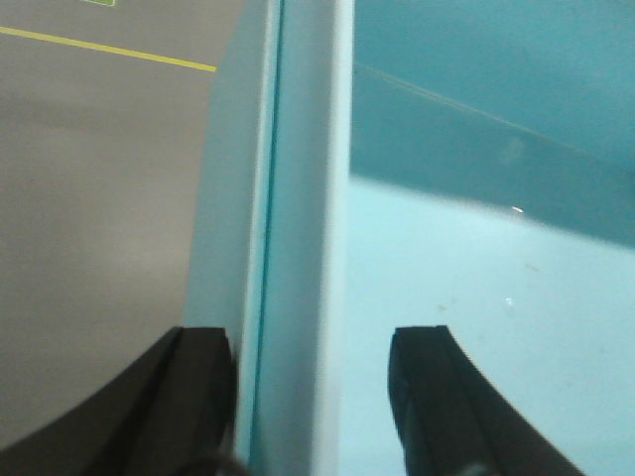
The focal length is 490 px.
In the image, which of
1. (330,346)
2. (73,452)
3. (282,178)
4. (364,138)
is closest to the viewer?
(73,452)

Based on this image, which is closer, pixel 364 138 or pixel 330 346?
pixel 330 346

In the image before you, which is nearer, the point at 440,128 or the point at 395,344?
the point at 395,344

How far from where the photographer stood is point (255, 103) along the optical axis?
13.0 cm

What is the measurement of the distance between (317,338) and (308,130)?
0.146ft

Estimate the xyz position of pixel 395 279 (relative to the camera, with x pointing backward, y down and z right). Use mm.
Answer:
(-216, 28, 40)

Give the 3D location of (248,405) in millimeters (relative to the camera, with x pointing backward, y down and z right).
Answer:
(-104, 40, -12)

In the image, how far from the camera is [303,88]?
112mm

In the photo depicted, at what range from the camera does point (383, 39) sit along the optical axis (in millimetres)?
221

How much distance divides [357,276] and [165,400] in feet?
0.461

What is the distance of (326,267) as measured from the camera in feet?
0.290

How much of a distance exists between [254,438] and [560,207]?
0.769 ft

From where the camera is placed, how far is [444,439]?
0.235ft

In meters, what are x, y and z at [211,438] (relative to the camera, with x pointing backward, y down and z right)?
(-0.084, 0.038, -0.016)

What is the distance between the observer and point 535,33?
225 millimetres

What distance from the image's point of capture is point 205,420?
0.080 metres

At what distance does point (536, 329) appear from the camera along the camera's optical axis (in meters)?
0.240

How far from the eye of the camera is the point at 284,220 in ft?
0.361

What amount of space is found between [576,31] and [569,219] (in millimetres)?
102

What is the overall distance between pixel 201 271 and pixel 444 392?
122 millimetres

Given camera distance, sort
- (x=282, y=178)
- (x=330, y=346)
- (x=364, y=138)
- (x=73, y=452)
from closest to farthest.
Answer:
(x=73, y=452) → (x=330, y=346) → (x=282, y=178) → (x=364, y=138)

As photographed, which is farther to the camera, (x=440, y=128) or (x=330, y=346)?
(x=440, y=128)
